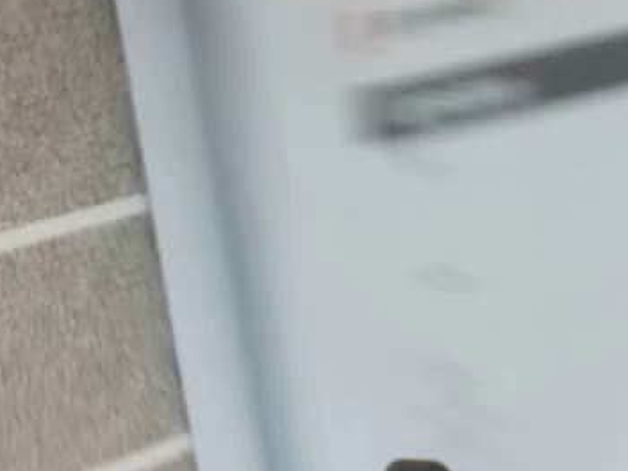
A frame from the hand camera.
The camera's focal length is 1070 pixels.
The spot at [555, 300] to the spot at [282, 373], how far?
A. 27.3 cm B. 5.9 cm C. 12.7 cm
B
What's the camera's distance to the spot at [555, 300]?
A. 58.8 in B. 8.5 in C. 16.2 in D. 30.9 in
B
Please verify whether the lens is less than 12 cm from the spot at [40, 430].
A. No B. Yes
A
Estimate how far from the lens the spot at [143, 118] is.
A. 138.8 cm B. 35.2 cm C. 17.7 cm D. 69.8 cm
C
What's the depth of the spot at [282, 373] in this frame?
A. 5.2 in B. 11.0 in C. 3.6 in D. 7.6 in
D
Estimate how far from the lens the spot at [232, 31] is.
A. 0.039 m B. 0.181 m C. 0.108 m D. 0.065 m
B
